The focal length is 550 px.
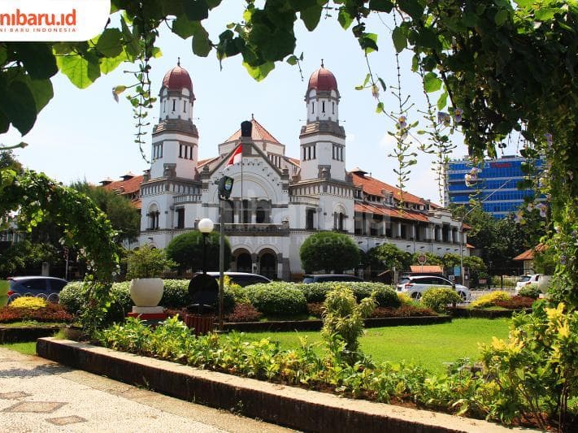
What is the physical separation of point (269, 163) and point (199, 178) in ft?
32.9

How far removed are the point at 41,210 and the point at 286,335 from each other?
650 cm

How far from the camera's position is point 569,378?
413 centimetres

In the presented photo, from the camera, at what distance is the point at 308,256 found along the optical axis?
163 ft

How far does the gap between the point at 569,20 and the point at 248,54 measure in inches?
86.0

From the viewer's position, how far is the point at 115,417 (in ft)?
18.3

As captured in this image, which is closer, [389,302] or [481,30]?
[481,30]

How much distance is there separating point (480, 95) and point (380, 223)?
2369 inches

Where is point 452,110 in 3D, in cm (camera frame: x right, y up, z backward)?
(120, 78, -403)

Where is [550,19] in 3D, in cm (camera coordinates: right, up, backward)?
(168, 127, -353)

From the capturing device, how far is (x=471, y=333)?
47.8ft

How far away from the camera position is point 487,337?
44.0 ft

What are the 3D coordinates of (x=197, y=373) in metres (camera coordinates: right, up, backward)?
(-1.07, -1.84, -6.46)

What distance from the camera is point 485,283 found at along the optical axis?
179ft

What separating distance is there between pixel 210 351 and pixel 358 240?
52328 millimetres

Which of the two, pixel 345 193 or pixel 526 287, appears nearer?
pixel 526 287

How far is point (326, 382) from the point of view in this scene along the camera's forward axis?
5673mm

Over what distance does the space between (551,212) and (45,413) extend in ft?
17.5

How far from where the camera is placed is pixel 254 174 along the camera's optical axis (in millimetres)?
54249

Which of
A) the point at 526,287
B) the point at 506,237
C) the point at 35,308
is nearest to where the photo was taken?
the point at 35,308

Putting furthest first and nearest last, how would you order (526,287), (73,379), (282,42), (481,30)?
(526,287) > (73,379) > (481,30) > (282,42)

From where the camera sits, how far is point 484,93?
12.6ft

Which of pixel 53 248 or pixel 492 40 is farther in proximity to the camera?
pixel 53 248
